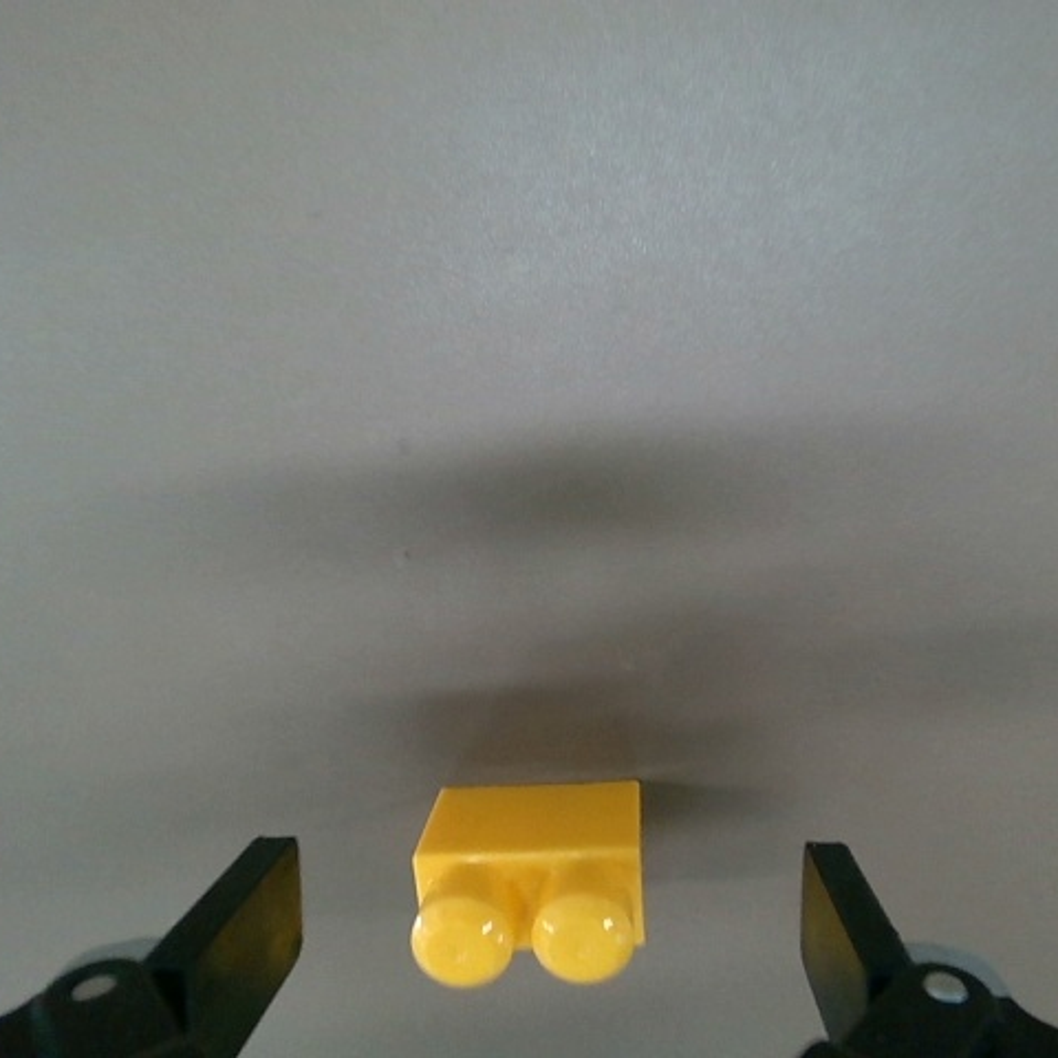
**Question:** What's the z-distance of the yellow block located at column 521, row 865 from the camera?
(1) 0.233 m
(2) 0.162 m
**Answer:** (1) 0.233 m

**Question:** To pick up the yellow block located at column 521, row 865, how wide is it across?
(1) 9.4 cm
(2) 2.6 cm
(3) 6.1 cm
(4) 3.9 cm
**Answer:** (3) 6.1 cm

